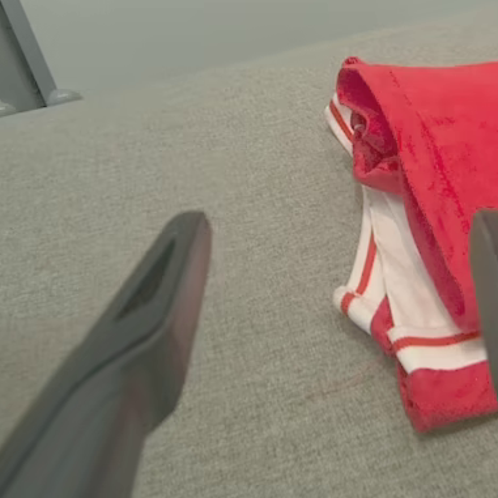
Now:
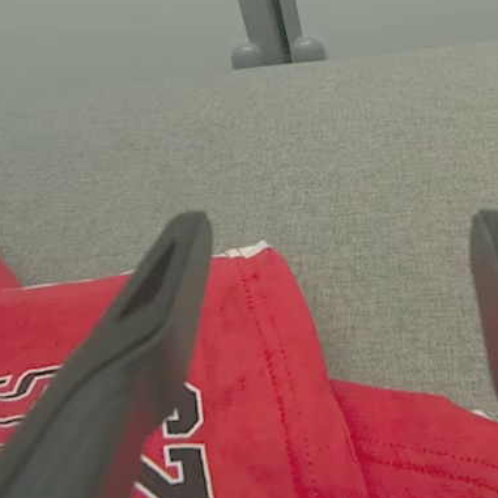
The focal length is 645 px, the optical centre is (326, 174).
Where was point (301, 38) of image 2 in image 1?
[55, 91]
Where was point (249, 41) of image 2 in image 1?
[0, 100]
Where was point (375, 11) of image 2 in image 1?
[129, 55]
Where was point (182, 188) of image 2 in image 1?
out of view
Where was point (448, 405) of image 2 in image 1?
hidden
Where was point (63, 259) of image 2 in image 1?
out of view
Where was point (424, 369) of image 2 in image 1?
hidden
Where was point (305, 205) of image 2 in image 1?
[7, 241]
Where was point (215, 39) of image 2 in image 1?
out of view
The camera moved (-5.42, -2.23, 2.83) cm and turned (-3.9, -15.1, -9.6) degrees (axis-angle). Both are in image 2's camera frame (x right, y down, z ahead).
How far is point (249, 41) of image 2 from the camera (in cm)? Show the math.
Match in image 1: (0, 100)
Lens distortion: small
Corrected for the turn = (0, 100) rotated by (3.9, 15.1, 9.6) degrees = (208, 27)
Shift in x = 208 - 249 = -41 px
Pixels from centre = 208 - 326 = -118 px
Depth = (focal length × move right - pixels from centre × move ahead) / shift = (645 × (-5.42) - (-118) × 2.83) / (-41) = (-3495.9 - (-333.94)) / (-41) = -3161.96 / (-41) = 77.1 cm
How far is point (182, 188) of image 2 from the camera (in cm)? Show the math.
Match in image 1: out of view, so can't triangulate
Depth by eye ≈ 31.2 cm
